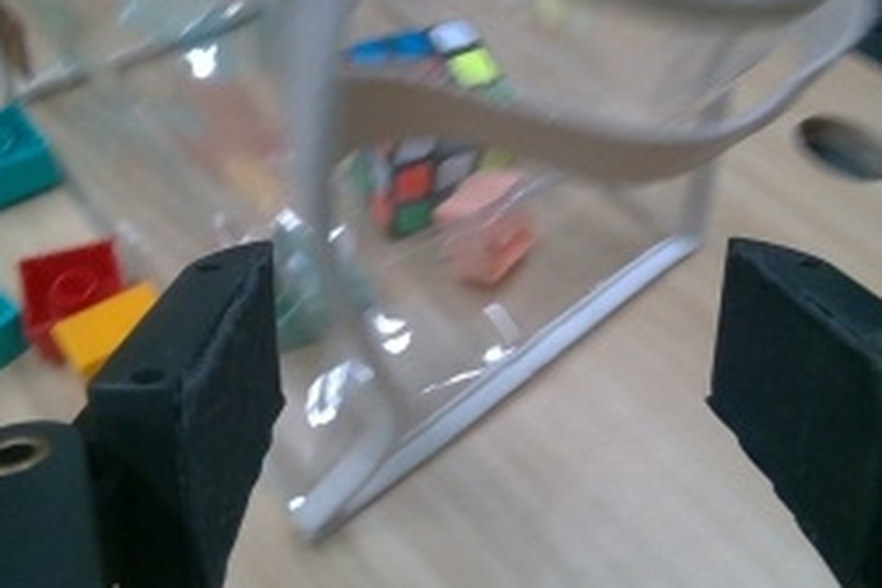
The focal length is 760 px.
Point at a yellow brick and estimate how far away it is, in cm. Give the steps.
Position in the image: (92, 334)
Endpoints: (68, 357), (139, 285)
Span in pixels = √((139 - 68)² + (357 - 285)²) = 101 px
Actual span ≈ 3.0 cm
Depth = focal length × actual span / span in pixels = 760 × 3.0 / 101 = 22.6 cm
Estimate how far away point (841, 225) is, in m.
0.347
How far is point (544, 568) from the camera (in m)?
0.231
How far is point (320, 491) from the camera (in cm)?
22.4
